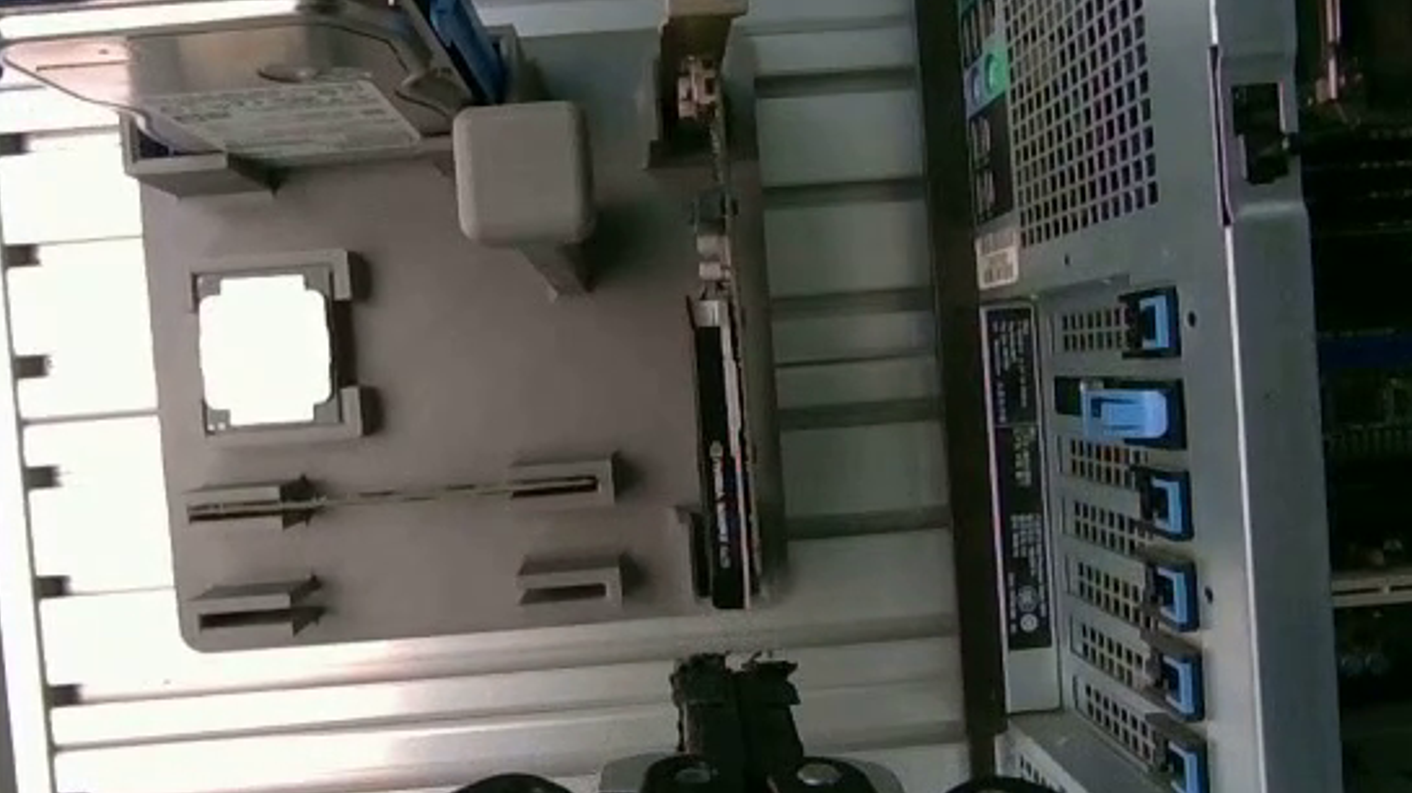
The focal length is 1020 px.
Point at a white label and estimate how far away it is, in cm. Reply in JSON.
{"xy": [283, 123], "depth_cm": 29.1}
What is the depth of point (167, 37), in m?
0.219
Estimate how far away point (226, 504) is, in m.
0.334
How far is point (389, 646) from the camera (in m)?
0.371
